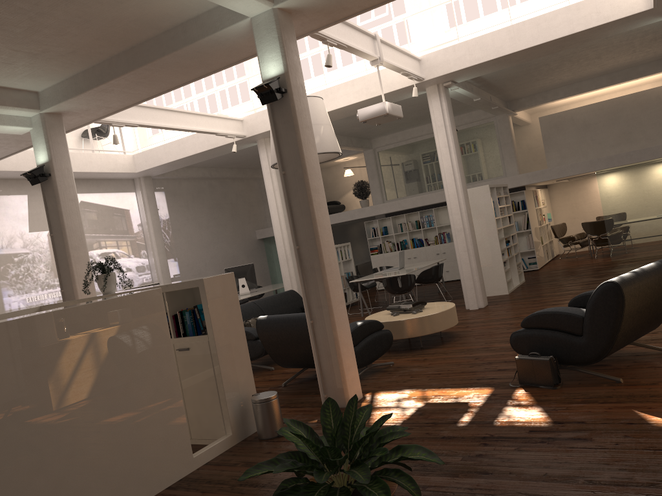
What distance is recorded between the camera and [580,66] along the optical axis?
584 inches

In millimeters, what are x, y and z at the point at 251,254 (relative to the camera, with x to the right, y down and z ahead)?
(-3010, 258, 21792)

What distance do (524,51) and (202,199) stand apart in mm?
12203

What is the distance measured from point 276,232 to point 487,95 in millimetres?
6968

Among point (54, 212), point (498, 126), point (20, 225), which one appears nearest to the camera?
point (54, 212)

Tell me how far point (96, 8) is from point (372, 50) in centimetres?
465

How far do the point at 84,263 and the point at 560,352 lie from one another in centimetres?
750

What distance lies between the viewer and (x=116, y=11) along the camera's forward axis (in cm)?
705

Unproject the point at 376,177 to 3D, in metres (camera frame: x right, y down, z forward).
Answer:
(1.62, -2.50, 20.42)

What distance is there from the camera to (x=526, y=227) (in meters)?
17.6

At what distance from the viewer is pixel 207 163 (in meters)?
18.9

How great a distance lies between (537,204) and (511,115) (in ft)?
10.6

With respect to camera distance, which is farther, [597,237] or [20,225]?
[597,237]

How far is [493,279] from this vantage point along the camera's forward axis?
553 inches

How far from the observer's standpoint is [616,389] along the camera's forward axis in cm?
596

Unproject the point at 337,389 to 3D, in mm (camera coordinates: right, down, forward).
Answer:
(76, 1762, 7117)

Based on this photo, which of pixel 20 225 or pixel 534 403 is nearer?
pixel 534 403

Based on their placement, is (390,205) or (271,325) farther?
(390,205)

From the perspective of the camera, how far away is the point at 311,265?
23.3 ft

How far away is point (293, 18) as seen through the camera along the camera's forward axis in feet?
24.4

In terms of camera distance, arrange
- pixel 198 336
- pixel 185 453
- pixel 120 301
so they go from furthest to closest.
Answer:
pixel 198 336
pixel 185 453
pixel 120 301

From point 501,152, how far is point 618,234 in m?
4.26

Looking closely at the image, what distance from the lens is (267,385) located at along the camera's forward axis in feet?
29.6
